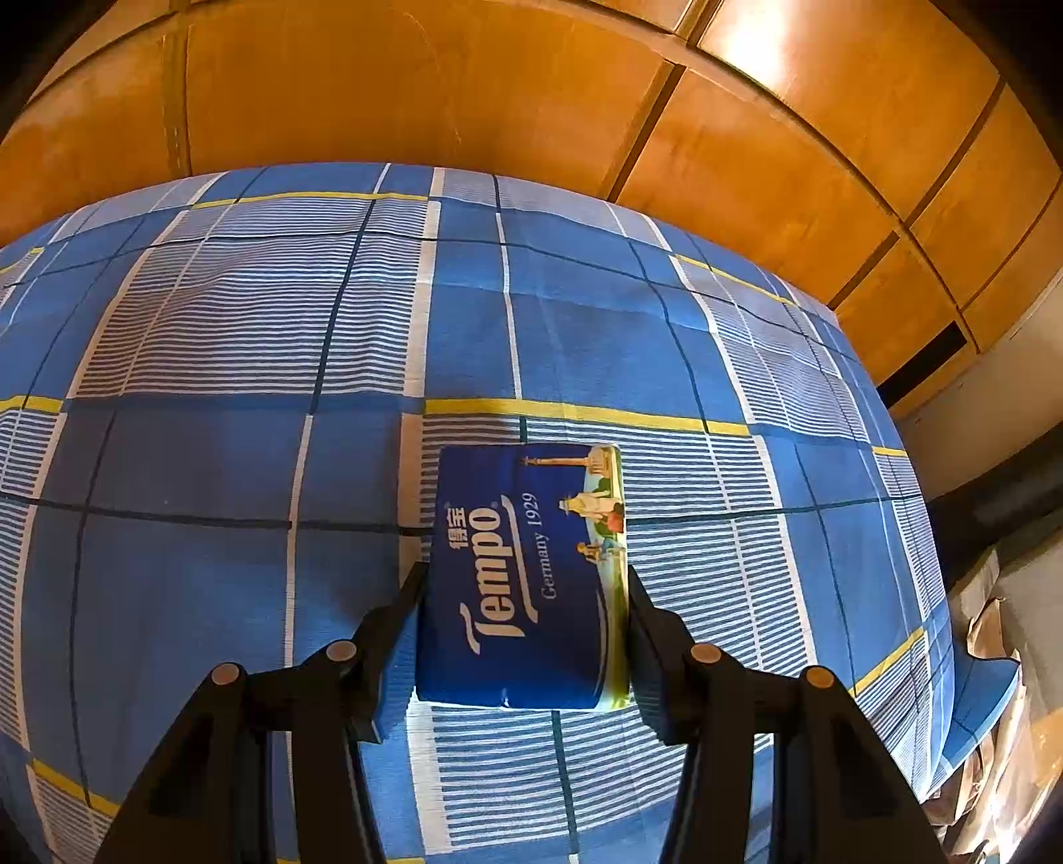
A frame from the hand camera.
| the blue Tempo tissue pack at (525,598) distance to camera | 9.3 centimetres. |
| width across the blue Tempo tissue pack at (525,598) | 4.9 centimetres. |
